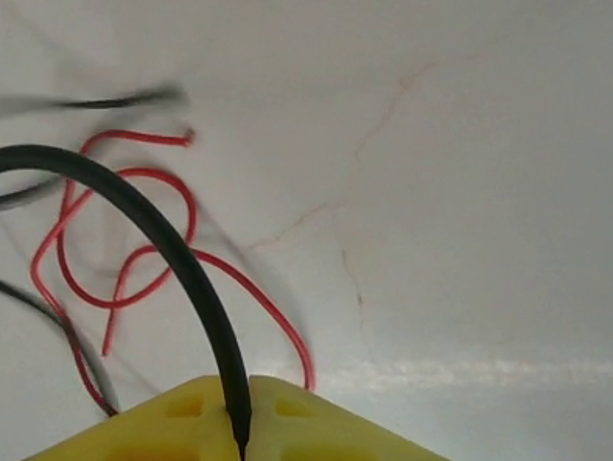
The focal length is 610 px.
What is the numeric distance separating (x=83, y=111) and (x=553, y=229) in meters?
0.177

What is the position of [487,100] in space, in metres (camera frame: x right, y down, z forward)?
(0.053, -0.039, 0.187)

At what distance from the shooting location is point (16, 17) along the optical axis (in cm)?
23.7

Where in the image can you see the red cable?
(193, 217)

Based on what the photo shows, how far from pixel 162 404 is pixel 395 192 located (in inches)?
5.33

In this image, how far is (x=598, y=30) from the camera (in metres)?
0.173

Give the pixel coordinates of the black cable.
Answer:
(94, 184)

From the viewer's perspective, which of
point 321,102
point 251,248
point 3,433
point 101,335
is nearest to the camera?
point 321,102

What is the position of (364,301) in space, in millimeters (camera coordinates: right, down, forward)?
(20, 24, 218)

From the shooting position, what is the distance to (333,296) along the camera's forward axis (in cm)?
22.2

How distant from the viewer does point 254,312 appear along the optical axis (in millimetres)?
235

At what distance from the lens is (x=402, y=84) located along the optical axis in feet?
0.636

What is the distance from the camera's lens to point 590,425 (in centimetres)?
20.3

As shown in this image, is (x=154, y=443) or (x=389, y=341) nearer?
(x=154, y=443)

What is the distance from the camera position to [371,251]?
212mm

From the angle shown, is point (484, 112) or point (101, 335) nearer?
point (484, 112)

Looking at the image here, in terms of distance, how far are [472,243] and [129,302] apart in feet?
0.456

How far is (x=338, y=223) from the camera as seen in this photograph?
0.214 meters

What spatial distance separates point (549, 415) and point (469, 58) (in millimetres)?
115
